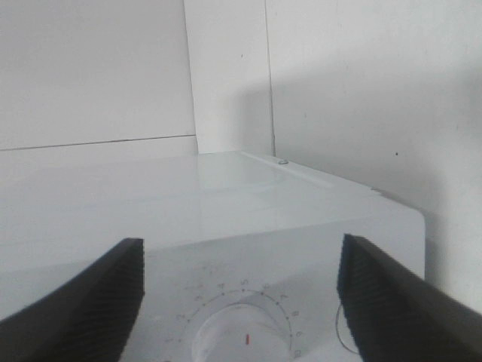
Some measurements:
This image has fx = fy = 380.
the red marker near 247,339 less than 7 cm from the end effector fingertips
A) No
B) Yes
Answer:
B)
